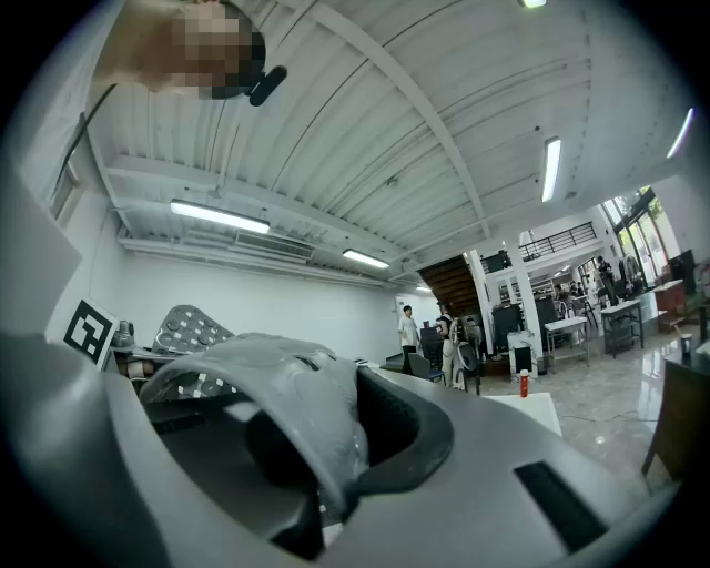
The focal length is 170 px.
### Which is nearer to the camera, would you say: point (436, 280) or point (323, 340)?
point (323, 340)

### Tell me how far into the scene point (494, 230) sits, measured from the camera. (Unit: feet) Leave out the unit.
8.4

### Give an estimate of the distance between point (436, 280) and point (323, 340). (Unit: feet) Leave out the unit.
10.7

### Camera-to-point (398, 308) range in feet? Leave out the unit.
17.1

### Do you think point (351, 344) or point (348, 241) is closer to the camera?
point (348, 241)

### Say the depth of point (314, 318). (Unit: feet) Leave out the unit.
10.8

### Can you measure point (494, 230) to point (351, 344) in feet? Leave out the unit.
12.6

